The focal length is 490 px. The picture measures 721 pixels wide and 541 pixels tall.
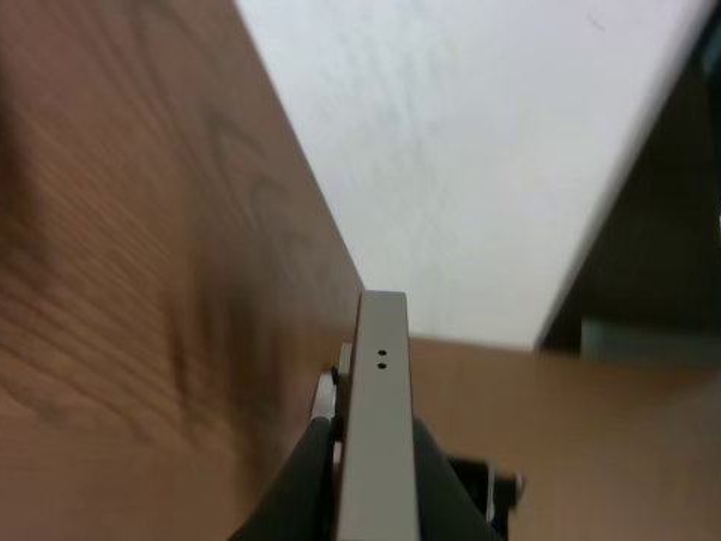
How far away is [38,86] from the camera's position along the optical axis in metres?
0.252

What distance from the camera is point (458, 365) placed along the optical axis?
114.3 centimetres

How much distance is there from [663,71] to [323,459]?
0.459 meters

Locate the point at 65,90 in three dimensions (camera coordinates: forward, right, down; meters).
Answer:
(0.268, -0.161, -0.098)

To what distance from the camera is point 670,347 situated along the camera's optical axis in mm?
1043

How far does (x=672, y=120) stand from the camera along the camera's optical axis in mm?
452

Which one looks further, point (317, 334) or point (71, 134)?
point (317, 334)

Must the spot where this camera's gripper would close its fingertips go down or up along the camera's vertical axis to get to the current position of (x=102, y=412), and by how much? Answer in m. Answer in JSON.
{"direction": "down", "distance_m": 0.059}

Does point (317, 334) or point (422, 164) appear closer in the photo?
point (422, 164)

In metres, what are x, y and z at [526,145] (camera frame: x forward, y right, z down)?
(0.513, 0.176, -0.133)

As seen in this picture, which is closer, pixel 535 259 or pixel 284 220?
pixel 284 220

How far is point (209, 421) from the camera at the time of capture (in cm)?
45.6

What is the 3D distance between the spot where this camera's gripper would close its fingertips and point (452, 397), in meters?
1.072

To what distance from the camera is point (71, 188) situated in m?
0.279

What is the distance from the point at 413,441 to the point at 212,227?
37.8 cm

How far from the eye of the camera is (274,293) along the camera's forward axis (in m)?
0.570

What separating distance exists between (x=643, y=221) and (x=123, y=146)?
624 millimetres

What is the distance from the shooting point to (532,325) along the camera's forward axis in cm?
100.1

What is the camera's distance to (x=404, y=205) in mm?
672

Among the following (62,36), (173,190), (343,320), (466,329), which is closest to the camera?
(62,36)

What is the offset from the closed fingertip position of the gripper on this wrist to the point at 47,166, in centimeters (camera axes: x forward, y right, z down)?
(16.7, -16.9, -9.0)

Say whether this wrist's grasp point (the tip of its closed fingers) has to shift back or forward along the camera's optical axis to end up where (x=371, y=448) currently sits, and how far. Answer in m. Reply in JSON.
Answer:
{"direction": "back", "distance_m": 0.022}

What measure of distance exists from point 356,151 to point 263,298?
0.671 feet

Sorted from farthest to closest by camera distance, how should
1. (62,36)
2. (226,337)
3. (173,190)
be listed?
(226,337) > (173,190) > (62,36)

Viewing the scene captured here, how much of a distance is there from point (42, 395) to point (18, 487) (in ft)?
0.162

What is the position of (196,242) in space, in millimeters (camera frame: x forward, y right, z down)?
(405, -136, -23)

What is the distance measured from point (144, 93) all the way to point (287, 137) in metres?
0.239
